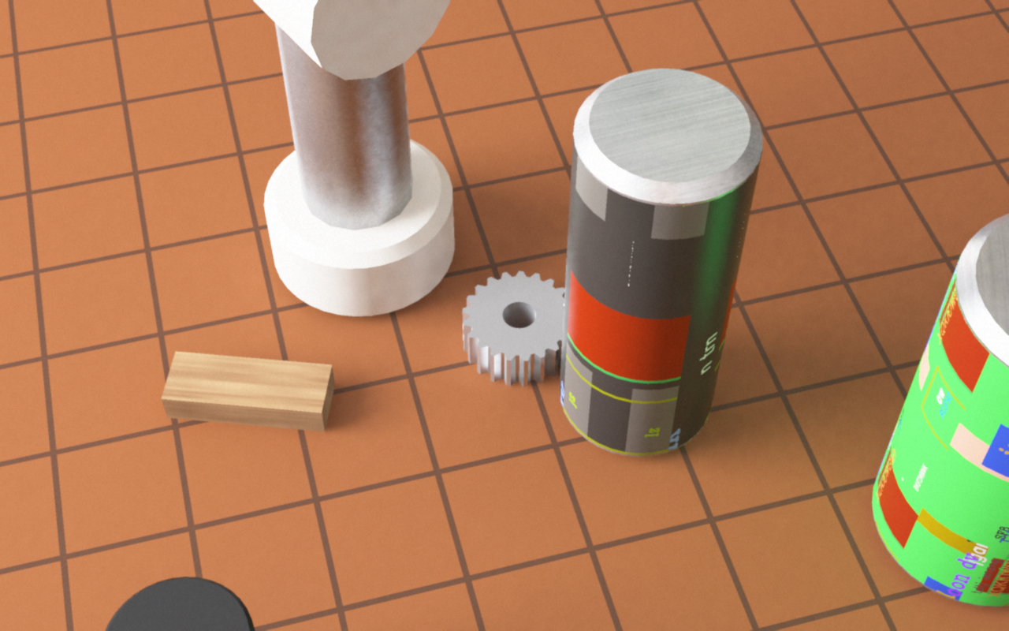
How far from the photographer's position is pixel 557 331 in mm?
512

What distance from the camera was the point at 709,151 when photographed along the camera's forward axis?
0.40 metres

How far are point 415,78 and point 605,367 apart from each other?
0.670ft

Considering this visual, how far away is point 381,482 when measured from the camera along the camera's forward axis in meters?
0.49

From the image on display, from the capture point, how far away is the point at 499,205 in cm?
57.0

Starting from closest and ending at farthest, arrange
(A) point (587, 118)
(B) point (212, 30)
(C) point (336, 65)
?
(A) point (587, 118), (C) point (336, 65), (B) point (212, 30)

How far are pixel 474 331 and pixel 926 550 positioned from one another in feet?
0.55

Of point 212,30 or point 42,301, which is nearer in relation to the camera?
point 42,301

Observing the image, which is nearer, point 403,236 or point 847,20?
point 403,236

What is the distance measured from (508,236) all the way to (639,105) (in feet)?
0.51

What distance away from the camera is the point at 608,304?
0.44m

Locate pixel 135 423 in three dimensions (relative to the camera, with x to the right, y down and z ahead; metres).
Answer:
(-0.127, 0.038, 0.507)

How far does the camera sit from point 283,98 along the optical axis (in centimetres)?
60.6

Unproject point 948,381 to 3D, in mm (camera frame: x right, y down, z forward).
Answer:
(122, 18, 404)

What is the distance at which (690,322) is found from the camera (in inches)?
17.28

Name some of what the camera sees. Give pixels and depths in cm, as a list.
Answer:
- gear (515, 328): 51.3 cm

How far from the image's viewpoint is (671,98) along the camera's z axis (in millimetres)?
414

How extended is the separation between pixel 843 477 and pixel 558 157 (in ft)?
0.58
